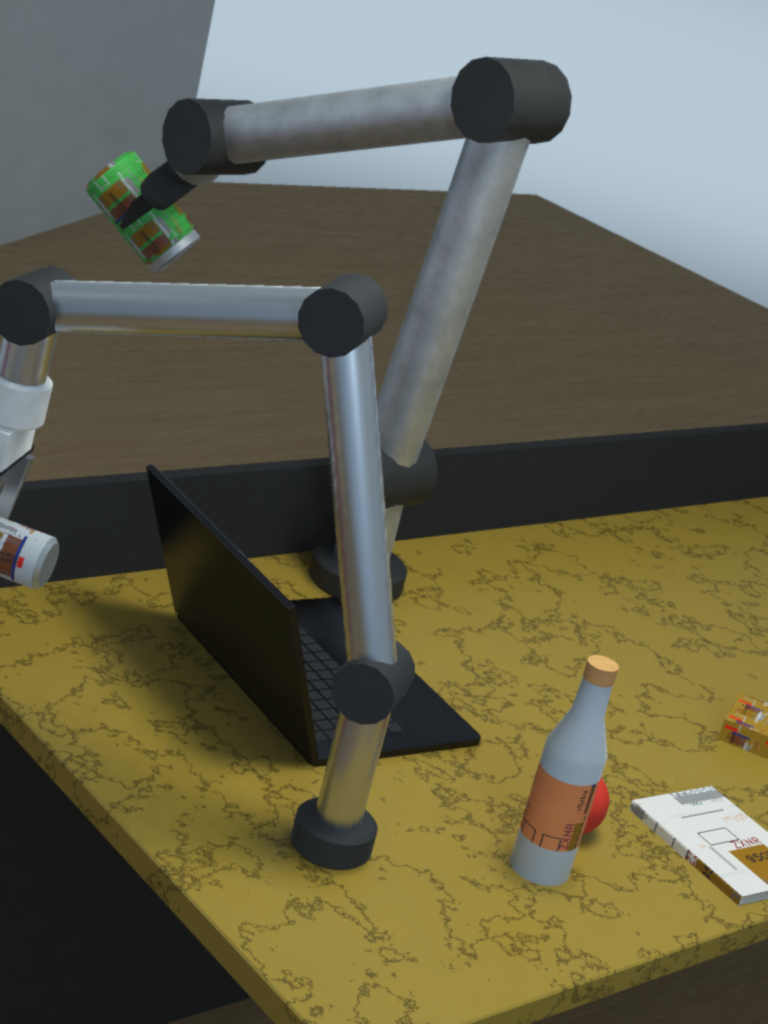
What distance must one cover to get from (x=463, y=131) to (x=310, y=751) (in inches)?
27.35

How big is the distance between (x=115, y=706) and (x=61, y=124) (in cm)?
418.2

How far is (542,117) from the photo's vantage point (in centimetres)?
203.6

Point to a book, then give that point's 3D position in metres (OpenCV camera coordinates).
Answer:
[712, 839], at (0.340, 0.339, 1.936)

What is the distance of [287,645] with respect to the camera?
1.831m

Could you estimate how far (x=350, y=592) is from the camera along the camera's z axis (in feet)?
5.463

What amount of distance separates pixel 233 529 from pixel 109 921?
1.887ft

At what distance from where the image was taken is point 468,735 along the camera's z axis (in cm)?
201.8

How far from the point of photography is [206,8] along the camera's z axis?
650.0cm

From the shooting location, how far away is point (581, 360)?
19.689 ft

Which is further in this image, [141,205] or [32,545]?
[141,205]

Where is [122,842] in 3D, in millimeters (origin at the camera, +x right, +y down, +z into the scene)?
(-243, 307, 1738)

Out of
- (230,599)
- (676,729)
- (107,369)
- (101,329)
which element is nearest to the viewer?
(101,329)

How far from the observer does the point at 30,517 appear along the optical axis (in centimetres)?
208.5

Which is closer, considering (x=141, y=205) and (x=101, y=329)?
(x=101, y=329)

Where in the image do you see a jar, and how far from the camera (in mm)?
(150, 229), 2480 mm

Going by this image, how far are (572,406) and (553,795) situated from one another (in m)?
3.848

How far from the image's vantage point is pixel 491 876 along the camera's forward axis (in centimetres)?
180.0

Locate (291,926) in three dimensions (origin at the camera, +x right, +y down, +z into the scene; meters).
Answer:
(-0.082, 0.366, 1.654)
